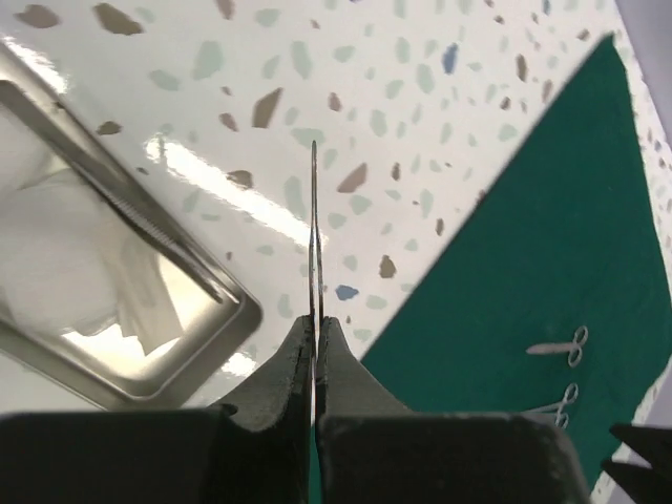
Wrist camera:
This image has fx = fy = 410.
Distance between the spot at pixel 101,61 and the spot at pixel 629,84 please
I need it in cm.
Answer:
49.9 cm
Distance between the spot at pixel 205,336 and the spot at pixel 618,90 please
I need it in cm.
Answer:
46.7 cm
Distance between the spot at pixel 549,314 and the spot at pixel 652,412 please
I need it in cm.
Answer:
52.4 cm
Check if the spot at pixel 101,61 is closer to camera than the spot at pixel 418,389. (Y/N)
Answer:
Y
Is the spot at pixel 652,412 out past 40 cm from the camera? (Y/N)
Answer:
Y
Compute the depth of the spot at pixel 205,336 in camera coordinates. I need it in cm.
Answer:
24.0 cm
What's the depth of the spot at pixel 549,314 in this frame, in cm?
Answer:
45.2 cm
